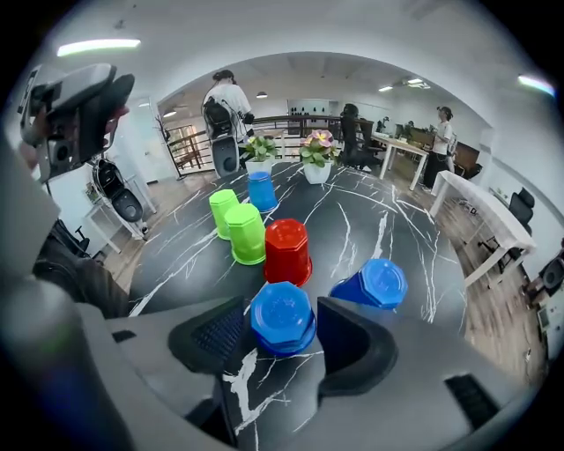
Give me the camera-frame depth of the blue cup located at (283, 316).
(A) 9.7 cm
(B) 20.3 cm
(A) 9.7 cm
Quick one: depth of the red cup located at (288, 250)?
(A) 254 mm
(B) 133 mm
(B) 133 mm
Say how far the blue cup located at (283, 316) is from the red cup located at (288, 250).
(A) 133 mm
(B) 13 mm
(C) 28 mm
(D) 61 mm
(D) 61 mm
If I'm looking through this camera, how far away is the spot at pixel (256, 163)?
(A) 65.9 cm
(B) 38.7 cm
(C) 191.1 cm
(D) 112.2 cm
(B) 38.7 cm
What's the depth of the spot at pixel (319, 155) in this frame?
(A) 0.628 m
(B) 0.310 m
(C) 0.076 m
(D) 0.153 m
(B) 0.310 m
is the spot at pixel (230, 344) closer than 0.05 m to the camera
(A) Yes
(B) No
(B) No
